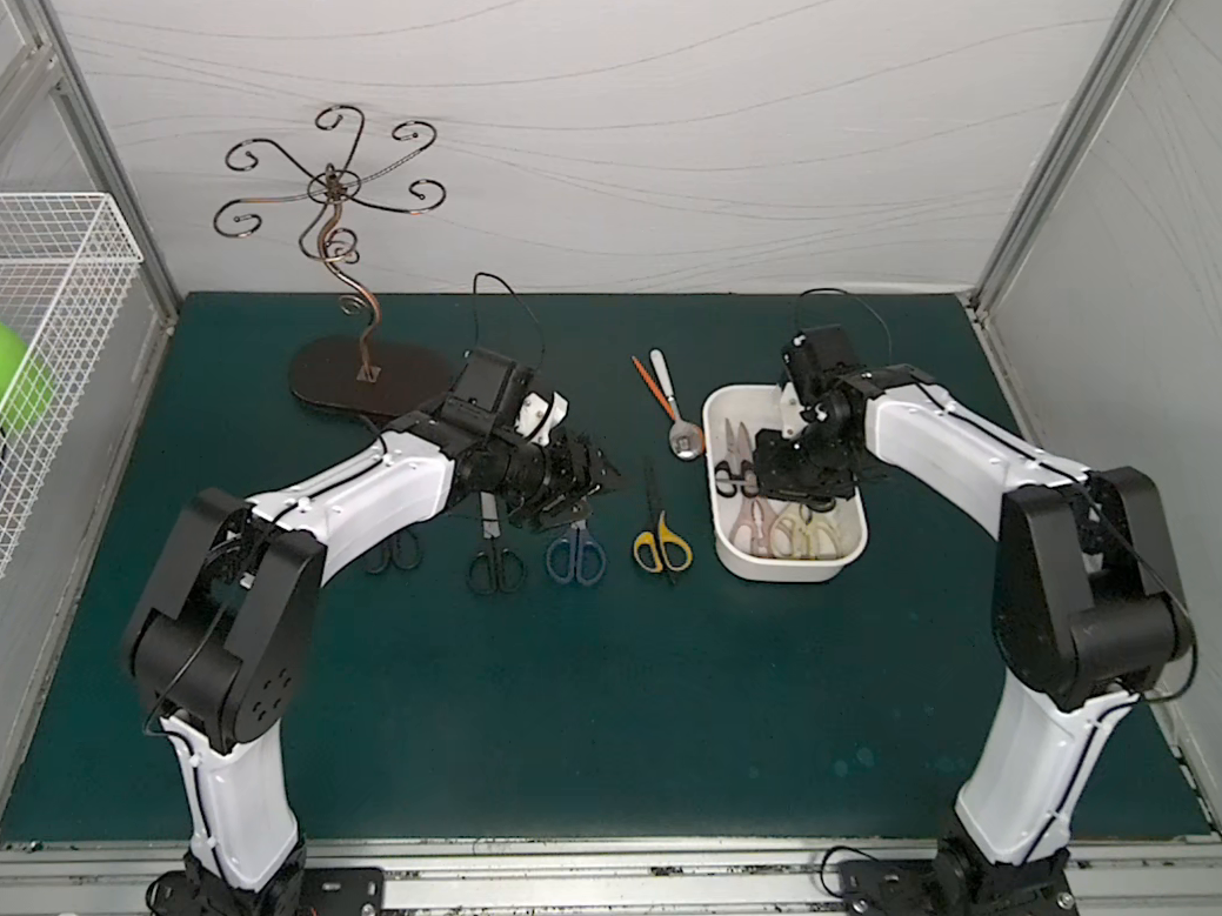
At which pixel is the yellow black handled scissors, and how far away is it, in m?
(661, 548), 0.977 m
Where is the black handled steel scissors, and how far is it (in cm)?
(498, 567), 96.0 cm
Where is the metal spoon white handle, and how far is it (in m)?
(685, 436), 1.087 m
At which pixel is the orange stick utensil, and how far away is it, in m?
(641, 370), 1.162 m
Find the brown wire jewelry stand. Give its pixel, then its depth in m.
(367, 370), 1.127 m
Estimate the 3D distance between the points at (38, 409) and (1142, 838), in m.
1.035
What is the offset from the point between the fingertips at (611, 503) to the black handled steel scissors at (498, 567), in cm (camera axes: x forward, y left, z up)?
6.3, 12.1, -8.0
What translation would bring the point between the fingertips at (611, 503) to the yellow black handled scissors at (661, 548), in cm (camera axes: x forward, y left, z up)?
8.0, -6.3, -6.2
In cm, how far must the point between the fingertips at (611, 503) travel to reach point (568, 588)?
12.6
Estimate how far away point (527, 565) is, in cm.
96.7
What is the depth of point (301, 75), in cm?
101.0
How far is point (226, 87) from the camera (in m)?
1.007
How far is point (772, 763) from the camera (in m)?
0.834
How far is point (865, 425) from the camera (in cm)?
71.2
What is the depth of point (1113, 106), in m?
1.003
